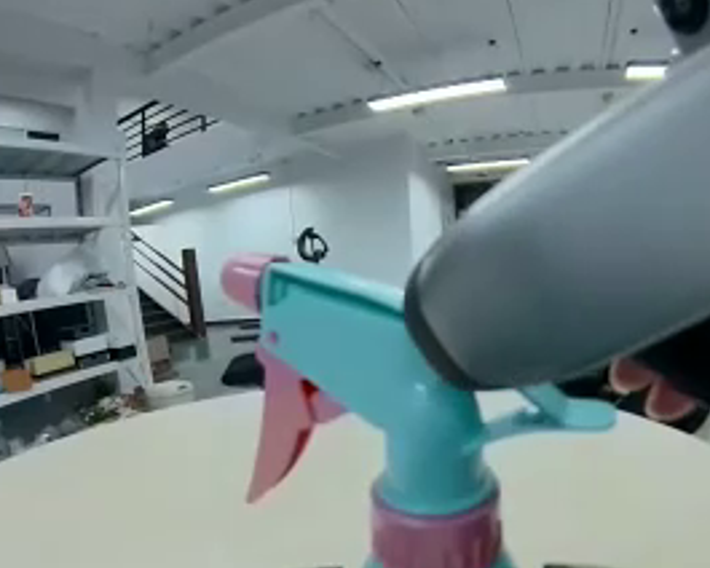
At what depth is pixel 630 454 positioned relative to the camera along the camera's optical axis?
0.334 meters

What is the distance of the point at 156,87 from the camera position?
3.325 meters

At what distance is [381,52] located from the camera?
338.5 cm

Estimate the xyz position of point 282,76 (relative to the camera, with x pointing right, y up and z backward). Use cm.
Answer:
(-70.9, 194.9, -377.0)

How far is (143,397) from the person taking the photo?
247.2 centimetres

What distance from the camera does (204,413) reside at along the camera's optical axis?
663 millimetres

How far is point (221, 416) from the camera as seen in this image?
0.638 meters

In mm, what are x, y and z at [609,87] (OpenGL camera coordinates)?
(2280, 1980, -3276)

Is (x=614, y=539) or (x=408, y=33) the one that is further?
(x=408, y=33)

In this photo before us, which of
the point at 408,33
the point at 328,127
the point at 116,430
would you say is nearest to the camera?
the point at 116,430

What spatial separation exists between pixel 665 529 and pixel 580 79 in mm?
4282

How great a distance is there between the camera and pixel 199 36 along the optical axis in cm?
282.4

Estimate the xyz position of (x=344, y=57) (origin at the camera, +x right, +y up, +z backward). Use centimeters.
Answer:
(-14.2, 198.9, -348.1)

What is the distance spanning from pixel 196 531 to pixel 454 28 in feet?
11.806

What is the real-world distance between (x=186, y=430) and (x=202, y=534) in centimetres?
29.8

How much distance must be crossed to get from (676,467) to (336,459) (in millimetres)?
376

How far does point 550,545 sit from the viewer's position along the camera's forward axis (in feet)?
0.774

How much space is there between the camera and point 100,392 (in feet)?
8.159

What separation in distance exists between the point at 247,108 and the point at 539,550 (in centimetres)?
467.0

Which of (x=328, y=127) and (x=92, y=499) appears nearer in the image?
(x=92, y=499)

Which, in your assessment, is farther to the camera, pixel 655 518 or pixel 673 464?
pixel 673 464

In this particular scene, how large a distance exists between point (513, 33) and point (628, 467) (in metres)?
3.613

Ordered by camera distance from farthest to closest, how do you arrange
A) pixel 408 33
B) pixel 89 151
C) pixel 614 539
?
pixel 408 33 → pixel 89 151 → pixel 614 539
